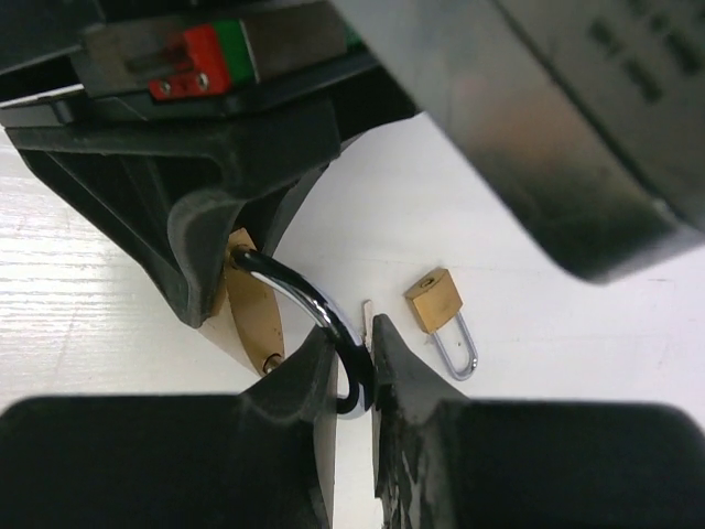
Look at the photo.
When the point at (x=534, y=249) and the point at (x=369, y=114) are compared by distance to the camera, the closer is the point at (x=369, y=114).
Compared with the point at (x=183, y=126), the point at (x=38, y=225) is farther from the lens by four inches.
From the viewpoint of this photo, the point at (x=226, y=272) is five inches away.
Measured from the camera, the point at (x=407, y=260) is ten inches away.
